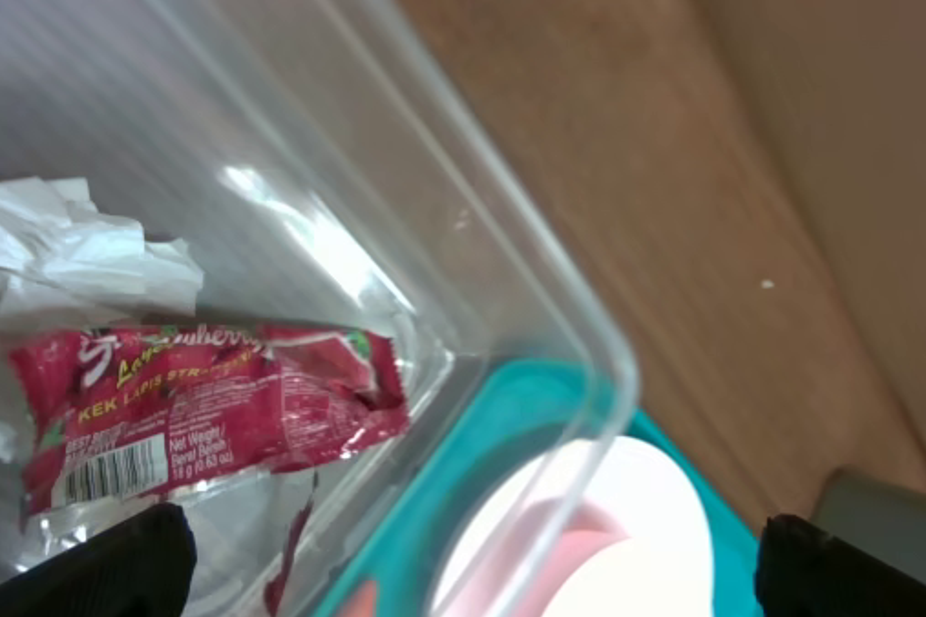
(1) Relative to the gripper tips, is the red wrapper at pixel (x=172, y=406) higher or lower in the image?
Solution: higher
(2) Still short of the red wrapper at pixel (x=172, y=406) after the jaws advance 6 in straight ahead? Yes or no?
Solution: no
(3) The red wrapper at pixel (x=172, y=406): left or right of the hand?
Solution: left
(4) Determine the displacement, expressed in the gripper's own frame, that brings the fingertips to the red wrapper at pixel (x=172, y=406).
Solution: left by 3.7 in, then down by 1.2 in, then forward by 3.3 in
